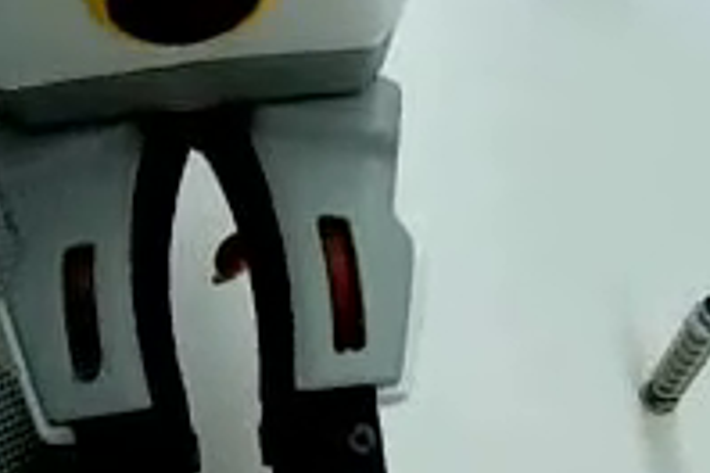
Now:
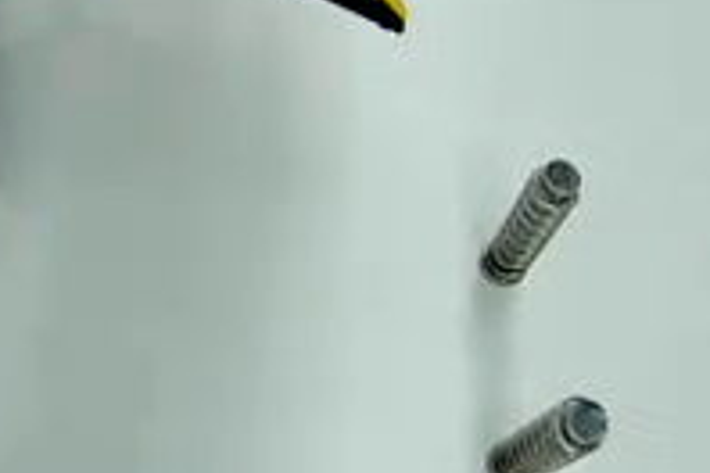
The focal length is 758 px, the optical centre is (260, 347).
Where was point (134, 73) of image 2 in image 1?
hidden
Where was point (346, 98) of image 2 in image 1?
[498, 273]
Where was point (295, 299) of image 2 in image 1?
[502, 452]
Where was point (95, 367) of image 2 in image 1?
out of view
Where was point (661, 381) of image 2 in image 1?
out of view
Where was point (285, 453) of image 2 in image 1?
out of view
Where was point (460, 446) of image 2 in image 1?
out of view
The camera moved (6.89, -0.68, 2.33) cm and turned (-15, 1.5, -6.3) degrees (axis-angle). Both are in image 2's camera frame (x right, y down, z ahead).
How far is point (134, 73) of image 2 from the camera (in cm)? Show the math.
Same point in image 1: hidden, so can't triangulate
Depth by eye ≈ 27.7 cm
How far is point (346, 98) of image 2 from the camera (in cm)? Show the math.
Same point in image 1: (498, 273)
Lens distortion: too large to triangulate
Depth by eye ≈ 27.5 cm
